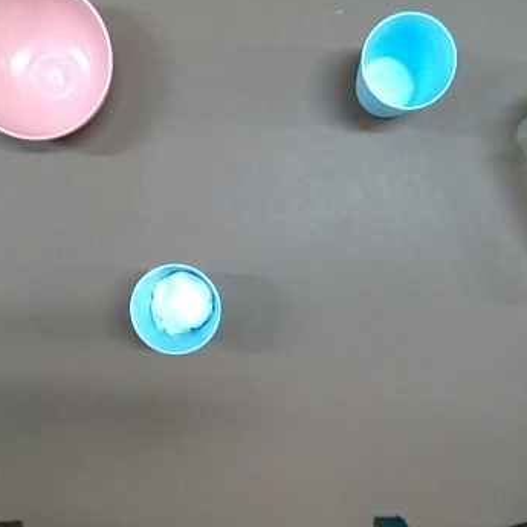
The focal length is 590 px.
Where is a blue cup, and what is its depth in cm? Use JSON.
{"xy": [408, 63], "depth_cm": 53.6}
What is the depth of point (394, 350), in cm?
57.9
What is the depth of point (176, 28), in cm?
54.7
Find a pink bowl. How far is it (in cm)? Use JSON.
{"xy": [34, 63], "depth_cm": 53.7}
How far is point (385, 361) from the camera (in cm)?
58.1
